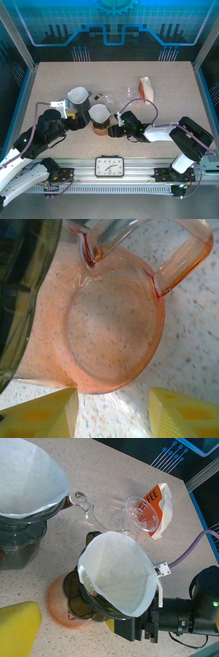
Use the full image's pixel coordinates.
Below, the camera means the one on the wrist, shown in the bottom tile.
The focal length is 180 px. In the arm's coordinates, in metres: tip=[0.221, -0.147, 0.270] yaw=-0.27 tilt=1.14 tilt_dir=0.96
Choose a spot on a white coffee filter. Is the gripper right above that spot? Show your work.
White coffee filter: at (116, 570)
Where the gripper would land: (29, 640)
Error right in the image ≈ 0.051 m
Error up in the image ≈ 0.072 m
Image right, in the arm's axes = (cos(yaw), sin(yaw)) = (cos(-0.27), sin(-0.27)) = (0.964, -0.267)
Image up, in the arm's axes = (-sin(yaw), cos(yaw)) = (0.267, 0.964)
Move = error right × image right + error up × image up = 0.051 × (0.964, -0.267) + 0.072 × (0.267, 0.964) = (0.068, 0.056) m
Target = tip + move = (0.221, -0.147) + (0.068, 0.056) = (0.289, -0.091) m
Length of the move = √(0.068² + 0.056²) = 0.088 m
Lined up (within 0.02 m)? 0.088 ≥ 0.02, so no
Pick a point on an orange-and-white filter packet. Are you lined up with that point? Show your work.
Orange-and-white filter packet: at (162, 506)
Where the gripper would land: (29, 640)
Error right in the image ≈ 0.234 m
Error up in the image ≈ 0.342 m
Image right, in the arm's axes = (cos(yaw), sin(yaw)) = (cos(-0.27), sin(-0.27)) = (0.964, -0.267)
Image up, in the arm's axes = (-sin(yaw), cos(yaw)) = (0.267, 0.964)
Move = error right × image right + error up × image up = 0.234 × (0.964, -0.267) + 0.342 × (0.267, 0.964) = (0.317, 0.267) m
Target = tip + move = (0.221, -0.147) + (0.317, 0.267) = (0.538, 0.120) m
Length of the move = √(0.317² + 0.267²) = 0.414 m
Lined up (within 0.02 m)? 0.414 ≥ 0.02, so no
